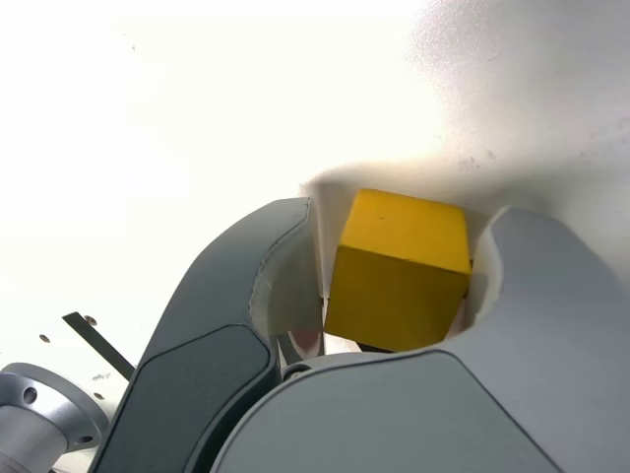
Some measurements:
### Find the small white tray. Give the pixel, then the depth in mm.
No small white tray in view, so I can't say.

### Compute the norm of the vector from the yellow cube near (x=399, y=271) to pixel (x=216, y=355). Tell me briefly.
The yellow cube near (x=399, y=271) and pixel (x=216, y=355) sit about 60mm from each other.

